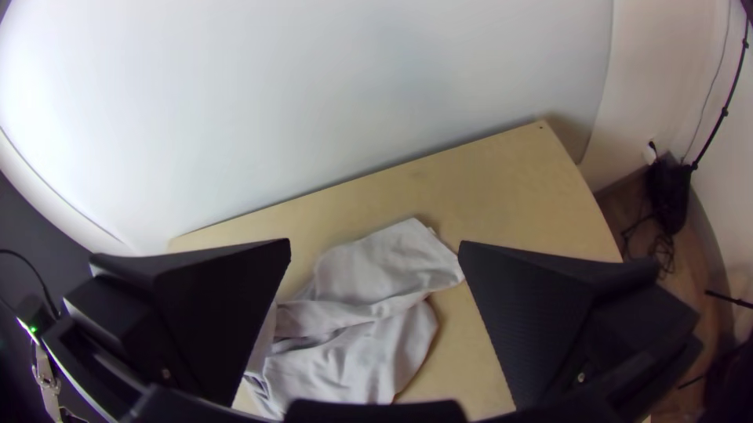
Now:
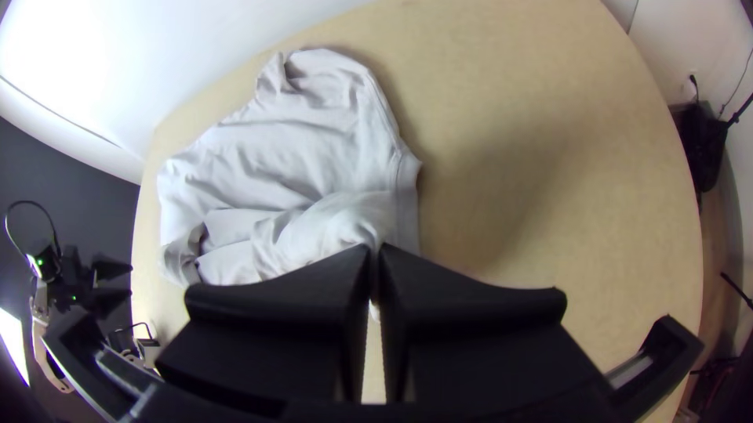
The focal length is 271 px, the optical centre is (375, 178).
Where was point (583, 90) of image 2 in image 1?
[548, 244]
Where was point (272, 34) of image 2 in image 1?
[296, 183]
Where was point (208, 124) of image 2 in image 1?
hidden
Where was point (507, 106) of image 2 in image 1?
hidden
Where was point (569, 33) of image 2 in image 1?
[540, 196]
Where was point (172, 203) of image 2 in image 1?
hidden
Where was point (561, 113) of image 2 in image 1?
hidden
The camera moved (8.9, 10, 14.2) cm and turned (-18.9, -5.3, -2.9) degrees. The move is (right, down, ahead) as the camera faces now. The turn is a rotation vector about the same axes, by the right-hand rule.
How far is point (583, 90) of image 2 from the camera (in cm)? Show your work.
Match in image 1: (548, 244)
Lens distortion: too large to triangulate
Depth ≈ 21.7 cm
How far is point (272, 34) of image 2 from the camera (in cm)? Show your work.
Match in image 1: (296, 183)
Lens distortion: too large to triangulate
Depth ≈ 48.3 cm
